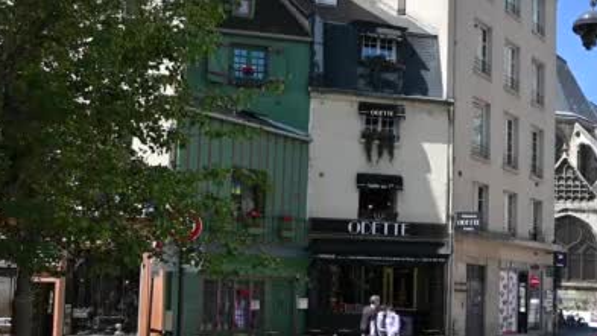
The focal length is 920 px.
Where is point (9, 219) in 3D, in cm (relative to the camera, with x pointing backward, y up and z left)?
(-750, -42, 234)

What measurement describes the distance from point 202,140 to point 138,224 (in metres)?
13.6

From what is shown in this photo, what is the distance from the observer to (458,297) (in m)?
28.1

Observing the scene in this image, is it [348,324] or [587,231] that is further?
[587,231]

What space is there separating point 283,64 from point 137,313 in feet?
28.3

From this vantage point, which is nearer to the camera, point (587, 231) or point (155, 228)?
point (155, 228)

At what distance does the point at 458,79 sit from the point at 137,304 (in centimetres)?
1278

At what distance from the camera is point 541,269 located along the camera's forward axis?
34.6 meters

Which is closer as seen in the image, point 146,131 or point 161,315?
point 146,131

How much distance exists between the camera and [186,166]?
2222 centimetres

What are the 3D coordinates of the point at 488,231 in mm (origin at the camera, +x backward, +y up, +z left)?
(-30307, -2101, -6254)

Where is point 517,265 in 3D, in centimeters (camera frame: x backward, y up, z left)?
(-3283, -347, -781)

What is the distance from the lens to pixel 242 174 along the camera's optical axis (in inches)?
378

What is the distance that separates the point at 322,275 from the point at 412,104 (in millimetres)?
5911

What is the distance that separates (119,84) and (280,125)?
58.1 feet

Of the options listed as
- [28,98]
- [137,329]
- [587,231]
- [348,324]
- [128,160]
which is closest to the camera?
[28,98]

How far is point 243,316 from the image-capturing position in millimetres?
23480

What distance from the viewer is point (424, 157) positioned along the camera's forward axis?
27613 mm

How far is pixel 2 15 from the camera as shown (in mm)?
7594

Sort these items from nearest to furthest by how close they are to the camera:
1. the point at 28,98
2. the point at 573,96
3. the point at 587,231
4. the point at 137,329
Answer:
1. the point at 28,98
2. the point at 137,329
3. the point at 587,231
4. the point at 573,96

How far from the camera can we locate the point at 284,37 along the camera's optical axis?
26127mm

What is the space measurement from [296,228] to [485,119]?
8.85 m

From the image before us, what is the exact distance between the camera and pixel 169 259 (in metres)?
11.3
